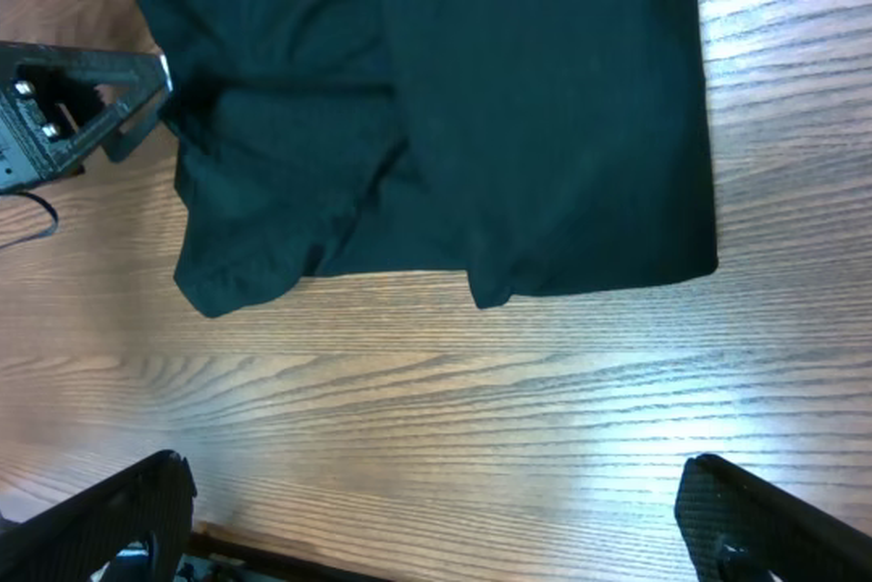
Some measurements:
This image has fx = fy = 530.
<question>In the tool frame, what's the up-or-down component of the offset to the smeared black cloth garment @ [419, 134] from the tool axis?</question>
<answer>0.032m up</answer>
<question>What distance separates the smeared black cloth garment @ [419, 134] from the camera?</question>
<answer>0.266m</answer>
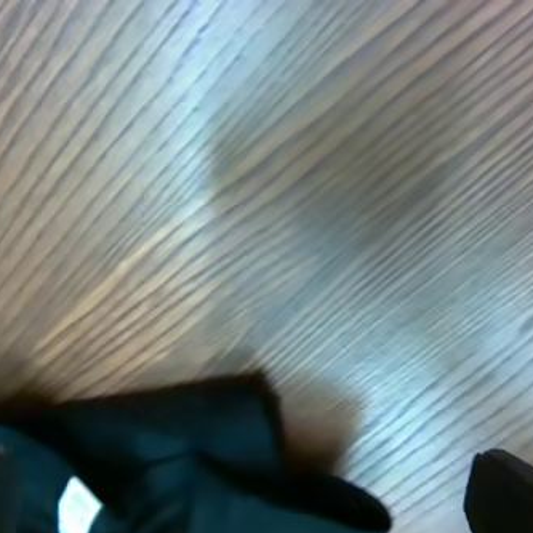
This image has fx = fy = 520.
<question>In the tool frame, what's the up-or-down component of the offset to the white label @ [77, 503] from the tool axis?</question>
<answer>0.170m down</answer>
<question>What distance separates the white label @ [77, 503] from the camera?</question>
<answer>0.302m</answer>
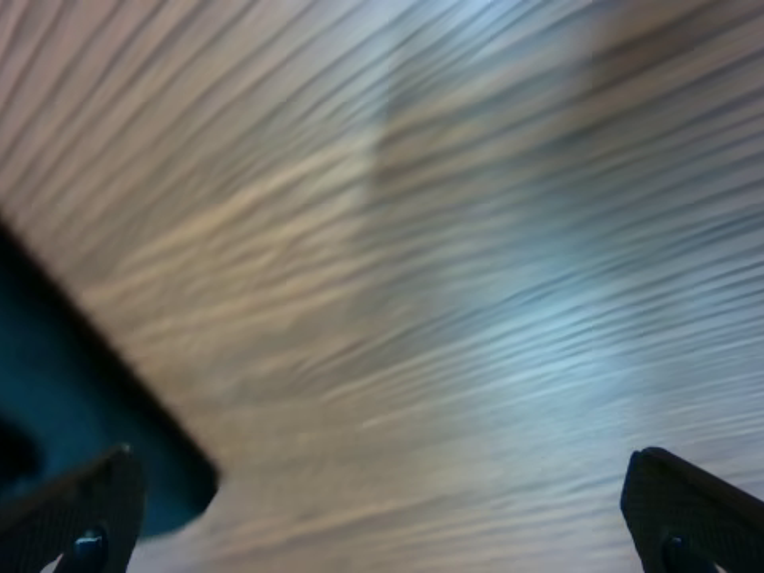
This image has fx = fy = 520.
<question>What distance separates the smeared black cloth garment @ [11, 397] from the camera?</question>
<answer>0.262m</answer>
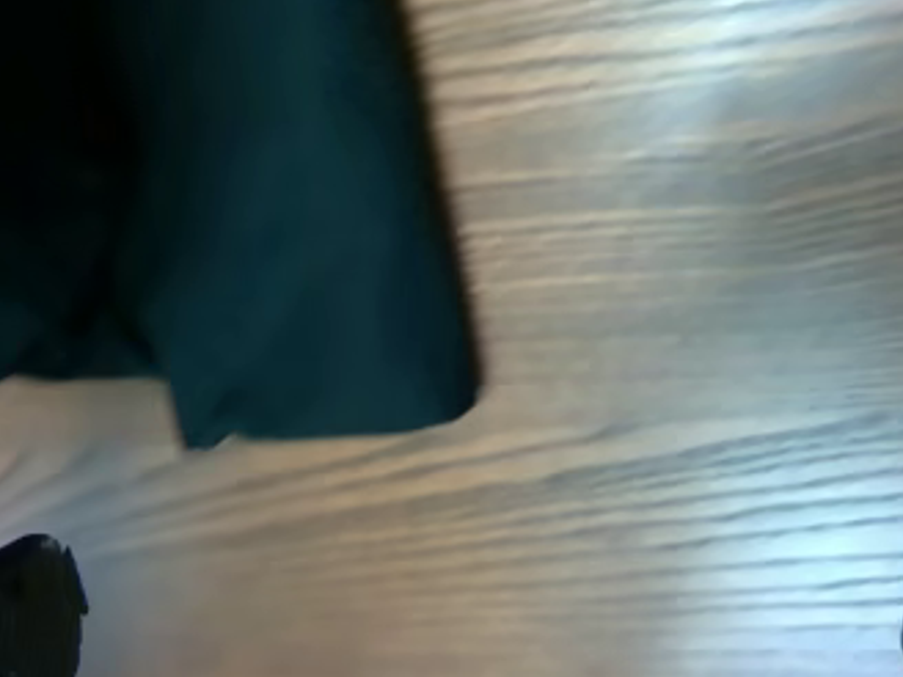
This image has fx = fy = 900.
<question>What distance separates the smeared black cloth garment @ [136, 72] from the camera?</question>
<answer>0.331m</answer>
